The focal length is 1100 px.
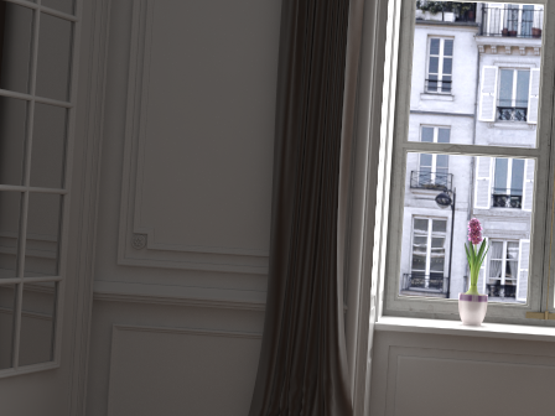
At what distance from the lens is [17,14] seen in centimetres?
400

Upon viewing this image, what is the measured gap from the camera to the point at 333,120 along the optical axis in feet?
14.2

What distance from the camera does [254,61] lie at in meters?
4.48

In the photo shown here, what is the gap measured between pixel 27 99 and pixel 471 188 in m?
4.41

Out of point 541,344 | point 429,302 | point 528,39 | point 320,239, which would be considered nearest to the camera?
point 320,239

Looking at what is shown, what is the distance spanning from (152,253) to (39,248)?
518 millimetres

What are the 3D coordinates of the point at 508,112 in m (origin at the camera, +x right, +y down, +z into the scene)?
(1.67, -0.69, 7.80)

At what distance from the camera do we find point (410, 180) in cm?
786

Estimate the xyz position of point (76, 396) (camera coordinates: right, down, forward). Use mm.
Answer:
(-791, 747, 4419)

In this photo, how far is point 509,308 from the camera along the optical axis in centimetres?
495

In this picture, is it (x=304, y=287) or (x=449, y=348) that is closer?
(x=304, y=287)

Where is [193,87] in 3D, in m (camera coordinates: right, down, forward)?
(-0.34, -0.49, 4.52)

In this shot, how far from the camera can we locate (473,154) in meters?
4.99

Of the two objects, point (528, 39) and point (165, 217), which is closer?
point (165, 217)

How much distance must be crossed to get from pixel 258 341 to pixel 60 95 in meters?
1.24

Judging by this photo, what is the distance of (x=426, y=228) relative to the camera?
7843 millimetres

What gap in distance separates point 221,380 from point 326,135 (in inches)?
42.7

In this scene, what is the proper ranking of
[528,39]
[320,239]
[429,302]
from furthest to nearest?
[528,39] → [429,302] → [320,239]

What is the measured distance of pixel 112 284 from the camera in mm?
4535

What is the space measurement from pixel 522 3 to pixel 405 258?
121 inches

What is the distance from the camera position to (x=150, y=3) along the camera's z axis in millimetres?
4540

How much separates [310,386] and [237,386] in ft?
1.09
